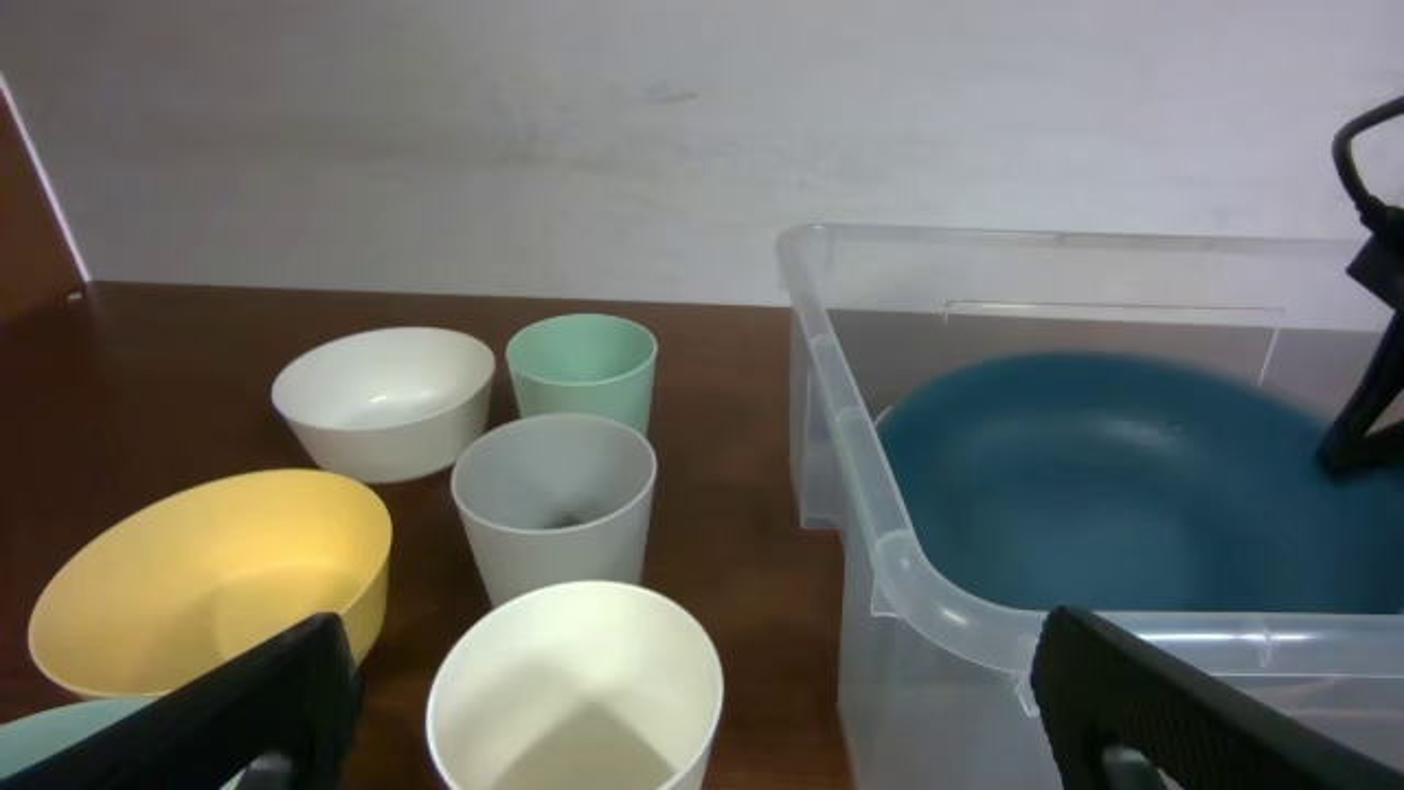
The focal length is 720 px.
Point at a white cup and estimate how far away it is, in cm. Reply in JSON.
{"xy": [553, 475], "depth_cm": 31.2}
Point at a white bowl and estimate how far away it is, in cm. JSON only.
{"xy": [382, 393], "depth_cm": 45.1}
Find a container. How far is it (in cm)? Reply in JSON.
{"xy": [918, 299], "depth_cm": 39.4}
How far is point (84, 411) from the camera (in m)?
0.46
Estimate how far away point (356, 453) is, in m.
0.37
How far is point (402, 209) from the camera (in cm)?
60.5
